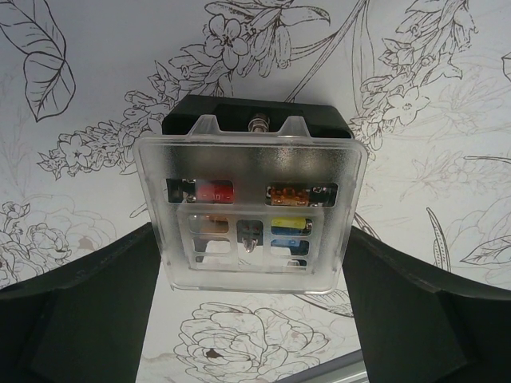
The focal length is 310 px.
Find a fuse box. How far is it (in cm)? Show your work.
Location: (251, 181)
Endpoints: (143, 188), (355, 205)
Size in pixels = √((355 - 143)² + (205 - 188)²) = 213 px
Physical size ≈ 8.2 cm
Distance from the camera = focal length · physical size / size in pixels = 310 · 8.2 / 213 = 11.9 cm
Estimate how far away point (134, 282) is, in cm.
11.0
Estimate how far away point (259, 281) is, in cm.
14.8
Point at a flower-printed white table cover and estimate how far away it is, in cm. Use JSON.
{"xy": [416, 72], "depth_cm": 15.2}
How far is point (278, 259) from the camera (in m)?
0.140
